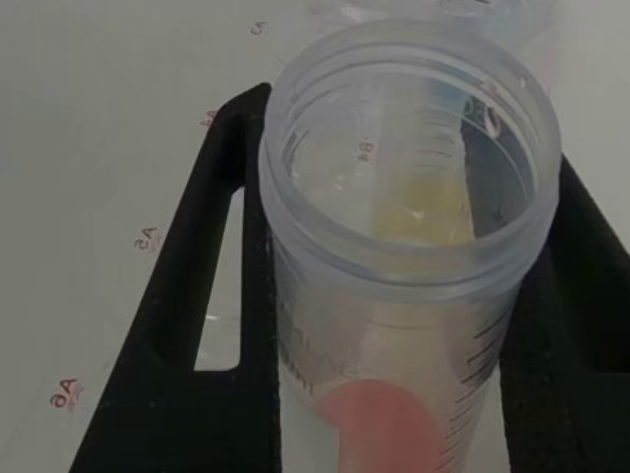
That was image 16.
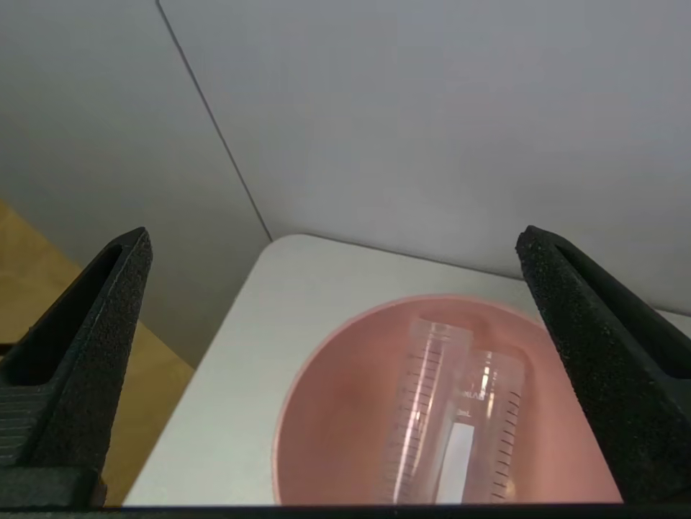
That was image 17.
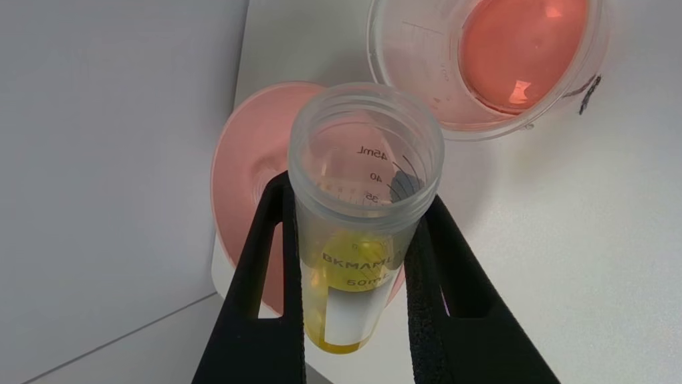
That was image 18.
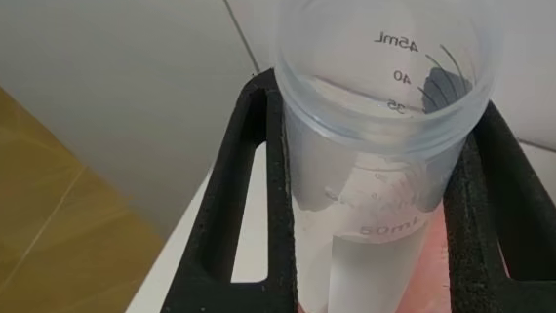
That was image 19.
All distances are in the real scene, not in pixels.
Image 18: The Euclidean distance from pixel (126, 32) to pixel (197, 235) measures 192 mm.
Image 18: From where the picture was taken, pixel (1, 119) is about 226 mm away.
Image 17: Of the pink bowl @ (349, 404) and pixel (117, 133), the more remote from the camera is pixel (117, 133).
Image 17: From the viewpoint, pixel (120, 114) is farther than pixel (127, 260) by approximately 224 mm.
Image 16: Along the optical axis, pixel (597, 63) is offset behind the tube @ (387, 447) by 212 mm.
